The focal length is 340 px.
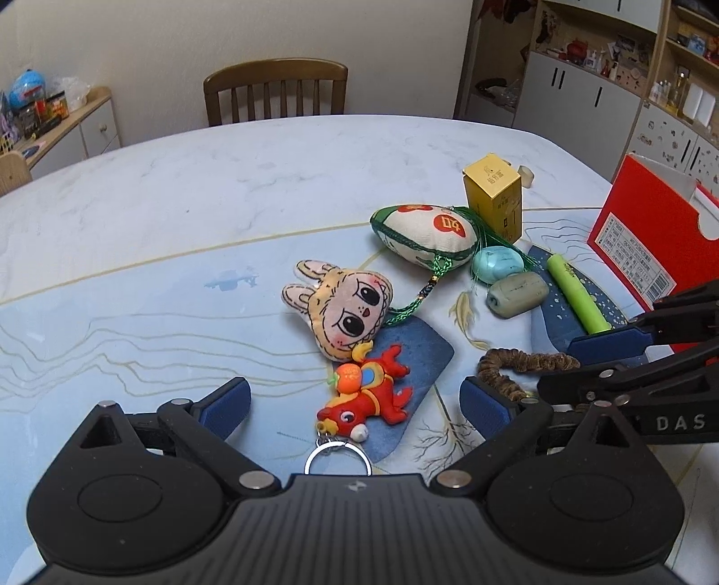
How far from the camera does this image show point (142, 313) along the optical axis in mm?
191

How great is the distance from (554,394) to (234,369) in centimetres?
17.2

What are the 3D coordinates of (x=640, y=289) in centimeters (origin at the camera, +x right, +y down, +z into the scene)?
(26.8, -1.0, 23.4)

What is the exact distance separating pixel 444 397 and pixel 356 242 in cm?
13.5

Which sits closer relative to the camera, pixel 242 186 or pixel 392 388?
pixel 392 388

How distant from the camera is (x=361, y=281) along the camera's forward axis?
0.589ft

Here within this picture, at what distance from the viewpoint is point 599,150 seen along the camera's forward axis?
5.137 ft

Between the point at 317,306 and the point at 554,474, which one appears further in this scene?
the point at 317,306

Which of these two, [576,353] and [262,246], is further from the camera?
[262,246]

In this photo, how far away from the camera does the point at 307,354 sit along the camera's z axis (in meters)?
0.18

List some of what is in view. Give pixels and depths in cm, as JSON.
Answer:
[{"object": "red toy keychain", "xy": [366, 396], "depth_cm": 15.4}, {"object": "wooden chair", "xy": [276, 71], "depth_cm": 84.5}, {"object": "embroidered pouch", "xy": [425, 234], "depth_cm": 20.2}]

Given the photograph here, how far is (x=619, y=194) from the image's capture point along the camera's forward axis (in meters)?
0.24

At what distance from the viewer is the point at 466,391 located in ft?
0.43

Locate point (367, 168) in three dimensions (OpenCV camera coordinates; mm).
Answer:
(12, -142, 344)

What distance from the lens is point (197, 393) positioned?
0.16 meters

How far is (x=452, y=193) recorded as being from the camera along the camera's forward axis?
324 mm

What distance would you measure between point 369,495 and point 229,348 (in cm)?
14.5

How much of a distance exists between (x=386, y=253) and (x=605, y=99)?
2.25 meters
